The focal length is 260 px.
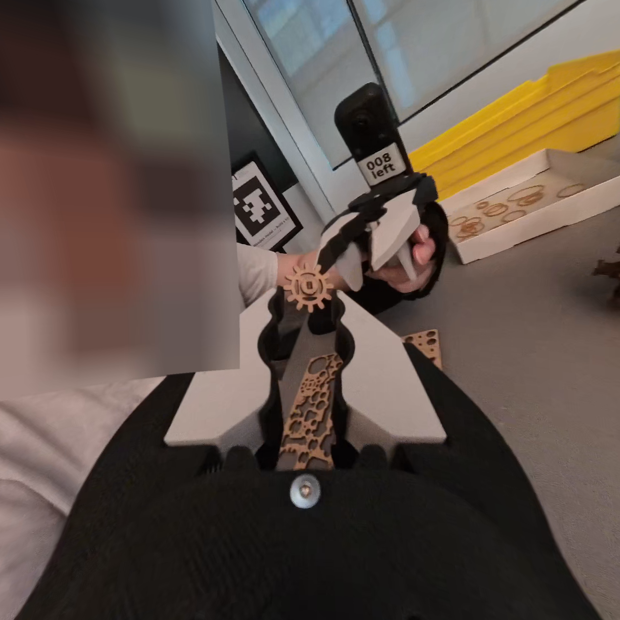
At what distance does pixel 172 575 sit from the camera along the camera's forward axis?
41 mm

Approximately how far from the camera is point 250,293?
0.47 m

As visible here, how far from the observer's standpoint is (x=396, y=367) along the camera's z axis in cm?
8.3

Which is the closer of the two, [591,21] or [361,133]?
[361,133]

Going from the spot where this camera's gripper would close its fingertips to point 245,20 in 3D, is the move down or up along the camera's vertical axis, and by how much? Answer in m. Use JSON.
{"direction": "up", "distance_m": 2.440}

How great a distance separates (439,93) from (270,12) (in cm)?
157.1

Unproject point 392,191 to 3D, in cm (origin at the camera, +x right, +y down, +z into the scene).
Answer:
(7.4, -10.6, 23.2)

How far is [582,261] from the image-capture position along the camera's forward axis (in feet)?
0.84

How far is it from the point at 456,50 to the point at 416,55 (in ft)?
0.98

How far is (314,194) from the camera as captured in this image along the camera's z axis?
2.82m

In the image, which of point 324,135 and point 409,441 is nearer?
point 409,441

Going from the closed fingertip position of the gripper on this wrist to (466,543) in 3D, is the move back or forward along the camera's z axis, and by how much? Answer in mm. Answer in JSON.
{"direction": "back", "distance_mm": 110}

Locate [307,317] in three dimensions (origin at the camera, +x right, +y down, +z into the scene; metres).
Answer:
(-0.004, 0.014, 0.497)

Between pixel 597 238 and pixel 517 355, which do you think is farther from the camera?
pixel 597 238

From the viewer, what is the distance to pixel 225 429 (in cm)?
6.5

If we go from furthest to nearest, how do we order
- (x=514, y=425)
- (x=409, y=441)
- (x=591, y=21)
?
(x=591, y=21)
(x=514, y=425)
(x=409, y=441)

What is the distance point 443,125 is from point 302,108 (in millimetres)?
1310

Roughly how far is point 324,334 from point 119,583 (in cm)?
38.9

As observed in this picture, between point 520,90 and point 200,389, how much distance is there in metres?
0.76

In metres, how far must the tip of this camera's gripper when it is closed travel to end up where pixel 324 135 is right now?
3.00

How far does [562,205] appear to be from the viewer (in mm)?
290

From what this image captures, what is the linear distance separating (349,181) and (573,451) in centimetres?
292.7

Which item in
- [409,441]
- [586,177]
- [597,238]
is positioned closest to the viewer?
[409,441]

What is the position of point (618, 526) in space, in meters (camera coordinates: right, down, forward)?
(0.154, 0.108, 0.130)

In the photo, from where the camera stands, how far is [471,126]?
0.55m

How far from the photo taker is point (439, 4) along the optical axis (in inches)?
76.38

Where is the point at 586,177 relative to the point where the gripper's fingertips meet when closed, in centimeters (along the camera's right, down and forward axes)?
(35.7, -15.7, 18.1)
